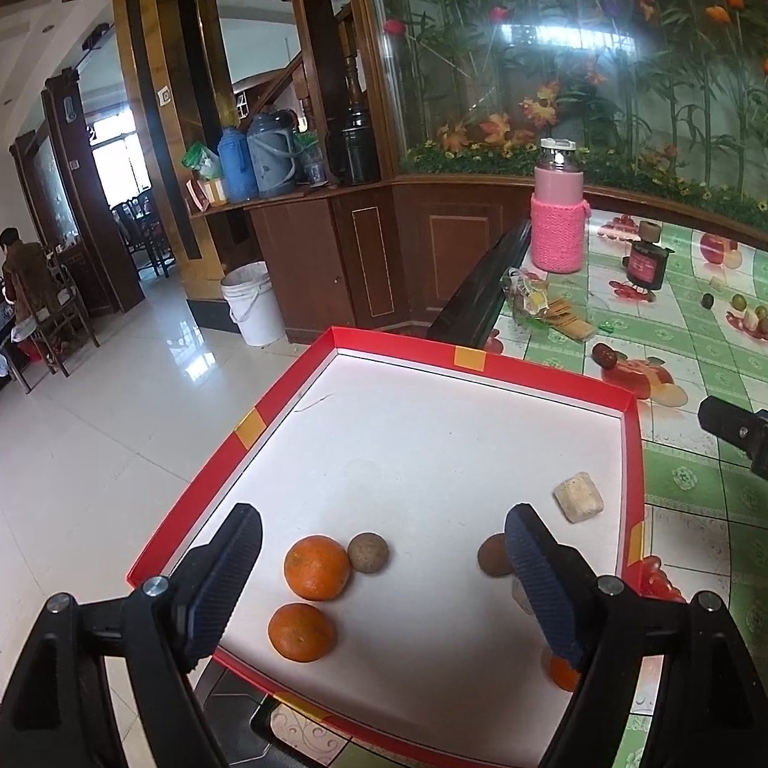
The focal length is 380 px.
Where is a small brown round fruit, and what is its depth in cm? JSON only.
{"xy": [367, 552], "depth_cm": 18.4}
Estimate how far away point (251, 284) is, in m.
1.669
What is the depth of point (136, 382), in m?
1.840
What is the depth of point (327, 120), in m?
1.151
